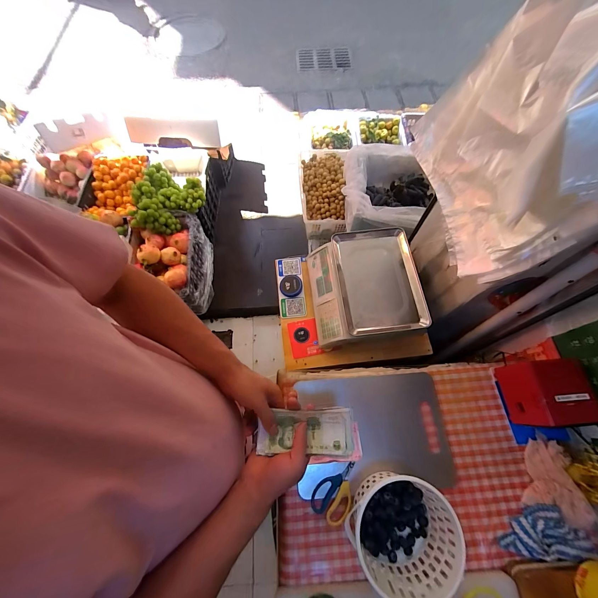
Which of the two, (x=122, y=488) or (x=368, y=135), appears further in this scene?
(x=368, y=135)

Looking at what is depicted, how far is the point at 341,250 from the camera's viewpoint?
853 millimetres

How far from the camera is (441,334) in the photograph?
107.1 centimetres

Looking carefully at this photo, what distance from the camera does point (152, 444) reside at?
0.278m

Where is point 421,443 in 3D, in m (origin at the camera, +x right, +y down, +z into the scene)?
(0.280, 0.329, 0.615)

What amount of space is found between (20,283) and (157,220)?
4.206ft

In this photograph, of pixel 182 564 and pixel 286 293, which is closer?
pixel 182 564

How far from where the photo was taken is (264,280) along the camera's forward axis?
169.3 cm

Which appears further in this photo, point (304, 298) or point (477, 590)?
point (304, 298)

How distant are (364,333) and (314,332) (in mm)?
194

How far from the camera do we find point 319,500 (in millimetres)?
564

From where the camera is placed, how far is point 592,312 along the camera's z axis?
0.547m

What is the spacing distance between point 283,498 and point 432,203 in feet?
3.058

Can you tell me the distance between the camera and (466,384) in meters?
0.660

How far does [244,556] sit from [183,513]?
4.055 ft

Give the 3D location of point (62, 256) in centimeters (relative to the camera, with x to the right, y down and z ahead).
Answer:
(-24.1, -4.3, 27.4)

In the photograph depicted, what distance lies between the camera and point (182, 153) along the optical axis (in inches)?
67.49

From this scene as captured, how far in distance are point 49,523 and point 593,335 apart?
0.863 metres

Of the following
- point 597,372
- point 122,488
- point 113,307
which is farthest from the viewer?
point 597,372

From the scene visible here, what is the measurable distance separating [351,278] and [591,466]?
2.085 ft

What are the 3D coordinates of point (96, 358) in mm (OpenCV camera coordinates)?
(-182, 54, 243)

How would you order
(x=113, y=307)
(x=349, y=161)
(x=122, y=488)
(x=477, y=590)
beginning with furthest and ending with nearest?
(x=349, y=161) → (x=477, y=590) → (x=113, y=307) → (x=122, y=488)

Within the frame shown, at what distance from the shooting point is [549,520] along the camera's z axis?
531mm
